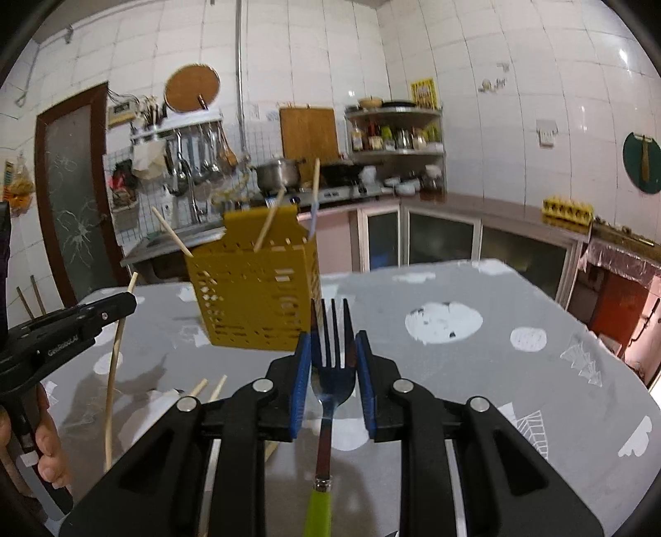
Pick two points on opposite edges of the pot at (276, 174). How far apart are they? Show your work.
True size ≈ 23.3 cm
Opposite edges: (257, 179), (299, 170)
Apparent size = sqrt((299 - 257)^2 + (179 - 170)^2) = 43 px
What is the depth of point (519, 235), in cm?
93.6
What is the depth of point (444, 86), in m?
1.426
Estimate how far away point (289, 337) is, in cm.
29.9
